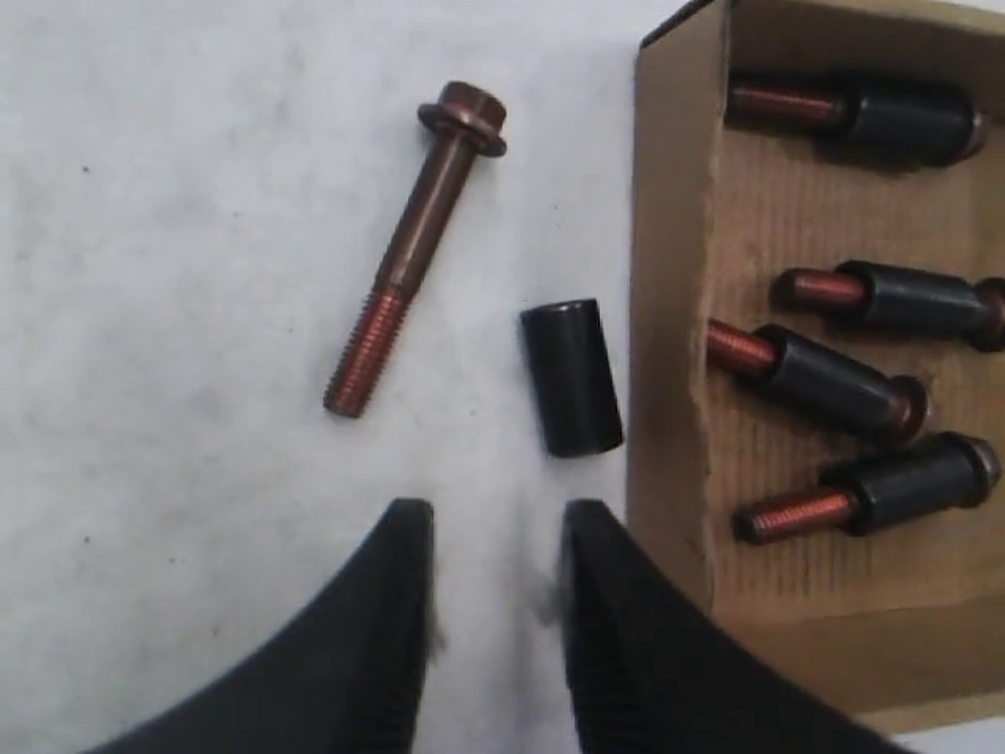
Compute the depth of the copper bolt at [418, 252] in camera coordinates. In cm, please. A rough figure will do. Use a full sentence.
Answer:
The copper bolt at [418, 252] lies at roughly 16 cm from the camera.
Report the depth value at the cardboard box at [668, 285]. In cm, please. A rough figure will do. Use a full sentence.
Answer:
From where the picture was taken, the cardboard box at [668, 285] is about 16 cm away.
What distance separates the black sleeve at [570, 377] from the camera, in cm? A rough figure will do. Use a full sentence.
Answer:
The z-distance from the camera to the black sleeve at [570, 377] is 16 cm.
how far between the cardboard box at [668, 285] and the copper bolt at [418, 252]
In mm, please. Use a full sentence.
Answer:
The distance from the cardboard box at [668, 285] to the copper bolt at [418, 252] is 53 mm.
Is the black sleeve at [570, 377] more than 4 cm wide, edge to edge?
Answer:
No.
